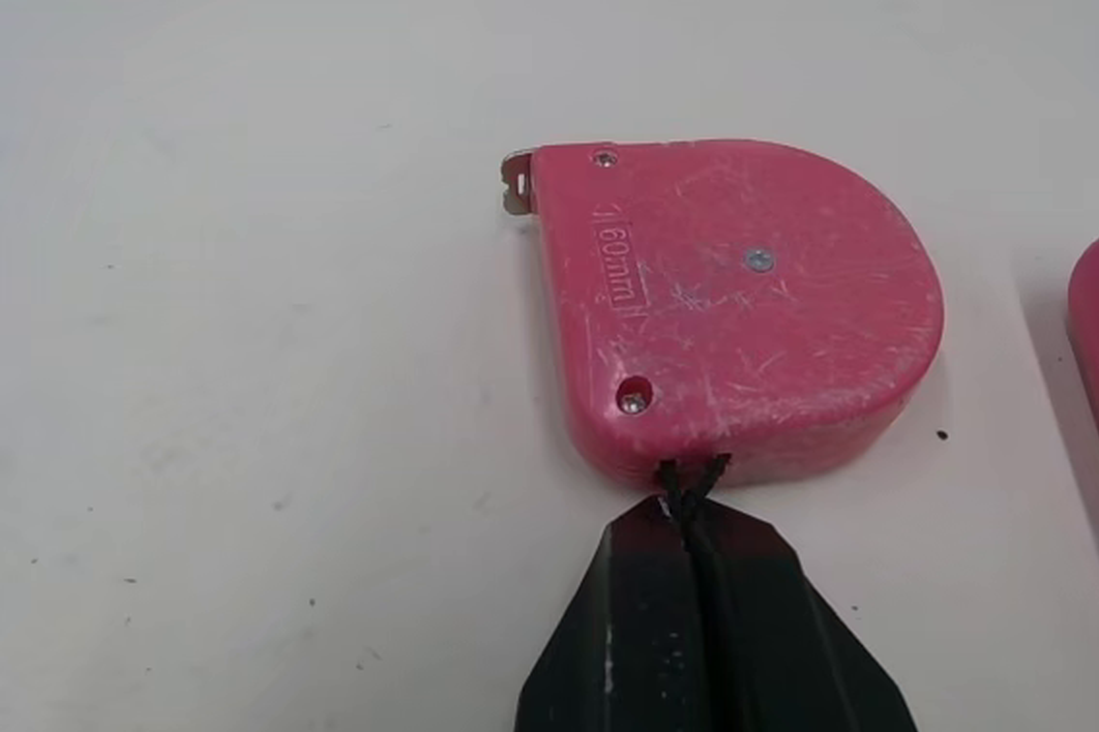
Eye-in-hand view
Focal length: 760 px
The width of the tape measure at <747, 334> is 5.4 centimetres.
